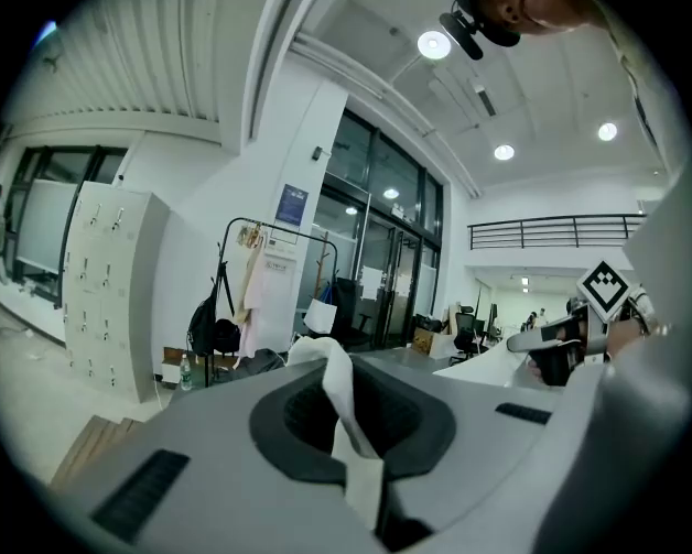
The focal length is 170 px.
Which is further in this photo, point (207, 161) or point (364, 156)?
point (364, 156)

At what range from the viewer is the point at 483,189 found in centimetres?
438.6

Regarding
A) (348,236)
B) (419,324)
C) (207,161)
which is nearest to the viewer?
(207,161)

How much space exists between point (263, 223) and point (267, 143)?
122.7cm

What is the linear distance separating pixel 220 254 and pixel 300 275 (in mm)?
931

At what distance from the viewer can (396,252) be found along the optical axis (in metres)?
3.28

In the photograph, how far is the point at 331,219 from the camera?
8.505ft

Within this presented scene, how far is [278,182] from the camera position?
172.5 centimetres

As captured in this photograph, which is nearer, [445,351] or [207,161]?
[207,161]

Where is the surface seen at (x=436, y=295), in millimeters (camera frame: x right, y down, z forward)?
(2432, 506, 4130)

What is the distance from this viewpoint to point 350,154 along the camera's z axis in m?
2.79

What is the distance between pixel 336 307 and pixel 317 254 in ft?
3.68

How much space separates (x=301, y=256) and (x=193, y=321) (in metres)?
1.28

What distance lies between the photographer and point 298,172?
6.030ft

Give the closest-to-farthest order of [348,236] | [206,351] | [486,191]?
[206,351] → [348,236] → [486,191]

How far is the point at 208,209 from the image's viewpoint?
4.492 feet

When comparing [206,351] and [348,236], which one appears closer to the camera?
[206,351]

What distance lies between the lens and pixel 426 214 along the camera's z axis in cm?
397.3

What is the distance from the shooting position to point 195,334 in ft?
3.34

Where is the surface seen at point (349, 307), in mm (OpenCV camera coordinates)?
(59, 479, 2552)

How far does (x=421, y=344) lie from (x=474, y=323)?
1.24 meters

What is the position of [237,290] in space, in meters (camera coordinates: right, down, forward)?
(-1.146, 0.142, 1.581)

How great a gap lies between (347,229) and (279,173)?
140.3 centimetres
